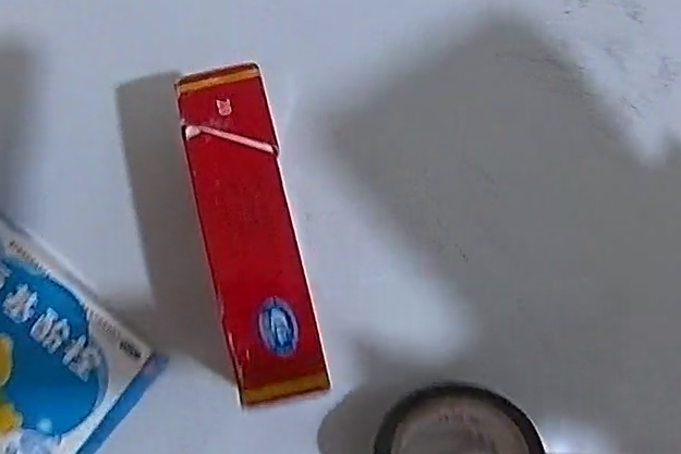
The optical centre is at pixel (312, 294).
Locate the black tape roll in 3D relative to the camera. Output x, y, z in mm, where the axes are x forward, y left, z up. [206, -45, -42]
